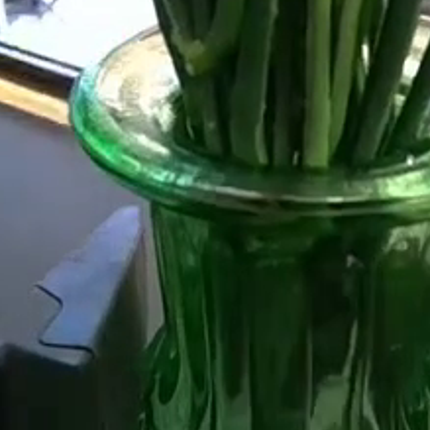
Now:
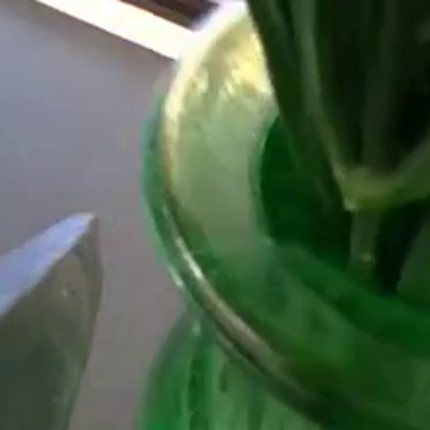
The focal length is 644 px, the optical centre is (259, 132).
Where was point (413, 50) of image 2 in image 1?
moved
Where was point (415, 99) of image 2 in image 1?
moved
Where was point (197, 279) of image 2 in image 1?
moved
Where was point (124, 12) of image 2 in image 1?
hidden
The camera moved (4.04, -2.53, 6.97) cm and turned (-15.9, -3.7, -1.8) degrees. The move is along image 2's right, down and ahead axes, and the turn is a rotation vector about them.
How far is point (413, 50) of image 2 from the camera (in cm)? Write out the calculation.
Match in image 1: it moved, so can't triangulate
Depth by eye ≈ 5.9 cm
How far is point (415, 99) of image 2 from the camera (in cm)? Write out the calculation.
Match in image 1: it moved, so can't triangulate
Depth by eye ≈ 6.2 cm
